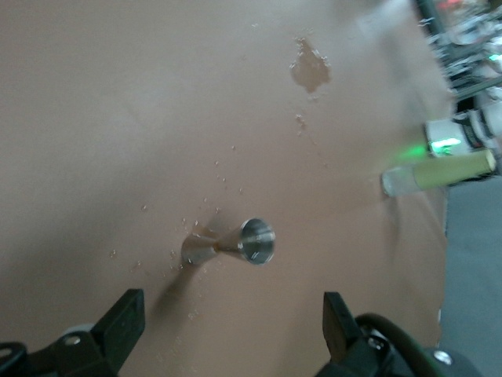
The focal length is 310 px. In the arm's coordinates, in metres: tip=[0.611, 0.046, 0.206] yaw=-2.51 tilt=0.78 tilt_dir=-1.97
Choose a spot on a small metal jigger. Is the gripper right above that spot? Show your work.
Small metal jigger: at (249, 243)
Going straight down, the gripper lands at: (115, 296)
Gap right in the image ~ 0.099 m
Gap up in the image ~ 0.051 m
Image right, in the arm's axes = (cos(yaw), sin(yaw)) = (cos(-2.51), sin(-2.51)) = (-0.807, -0.590)
Image up, in the arm's axes = (-sin(yaw), cos(yaw)) = (0.590, -0.807)
Move = gap right * image right + gap up * image up = 0.099 * (-0.807, -0.590) + 0.051 * (0.590, -0.807) = (-0.050, -0.100) m
Goal = tip + move = (0.611, 0.046) + (-0.050, -0.100) = (0.561, -0.054) m
Length of the move = sqrt((-0.050)**2 + (-0.100)**2) = 0.112 m
Lined up (within 0.02 m)? 0.112 >= 0.02, so no
